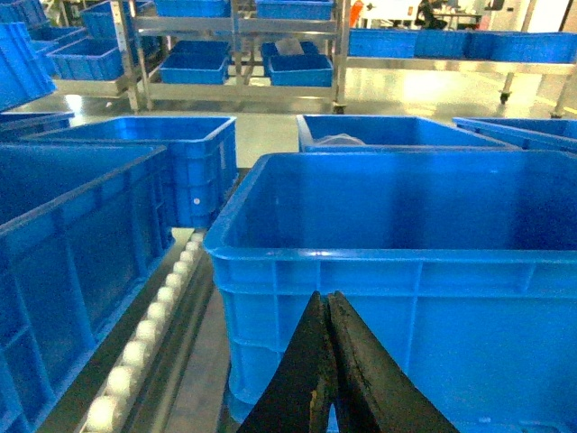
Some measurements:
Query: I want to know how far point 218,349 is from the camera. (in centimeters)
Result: 41.3 centimeters.
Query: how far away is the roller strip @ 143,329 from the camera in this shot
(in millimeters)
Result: I'd estimate 422 millimeters.
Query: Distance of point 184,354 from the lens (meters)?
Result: Estimated at 0.411 meters.
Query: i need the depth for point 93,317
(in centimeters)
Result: I'd estimate 38.0 centimeters.
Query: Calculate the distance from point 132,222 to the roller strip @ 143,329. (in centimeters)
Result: It's about 13.9 centimeters.
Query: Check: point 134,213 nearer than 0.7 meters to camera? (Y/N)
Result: Y.
